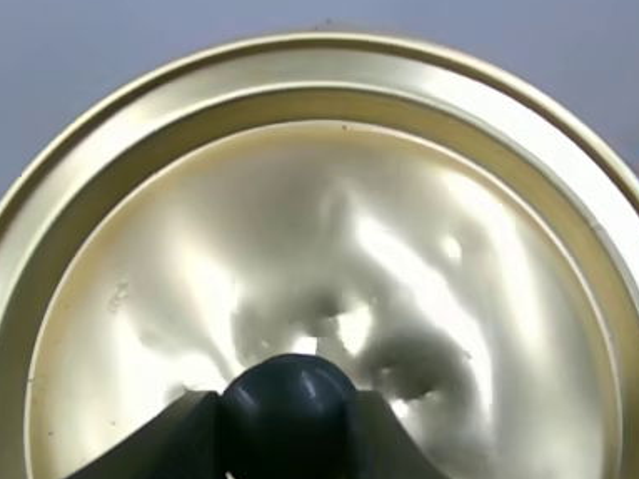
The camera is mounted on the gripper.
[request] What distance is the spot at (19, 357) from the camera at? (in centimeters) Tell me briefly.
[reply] Roughly 15.7 cm.
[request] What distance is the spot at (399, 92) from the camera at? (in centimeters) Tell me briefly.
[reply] Roughly 15.1 cm.
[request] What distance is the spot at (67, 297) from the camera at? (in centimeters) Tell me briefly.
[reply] Roughly 16.2 cm.
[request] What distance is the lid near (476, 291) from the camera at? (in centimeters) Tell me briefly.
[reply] Roughly 14.7 cm.
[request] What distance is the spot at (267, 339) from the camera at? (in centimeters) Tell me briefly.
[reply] Roughly 15.2 cm.
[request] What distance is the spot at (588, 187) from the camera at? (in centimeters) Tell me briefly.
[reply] Roughly 14.1 cm.
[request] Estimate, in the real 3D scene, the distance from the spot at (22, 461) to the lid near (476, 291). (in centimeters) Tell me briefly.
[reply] roughly 11.4 cm
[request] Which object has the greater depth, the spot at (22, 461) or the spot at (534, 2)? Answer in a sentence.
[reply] I'd go with the spot at (534, 2).
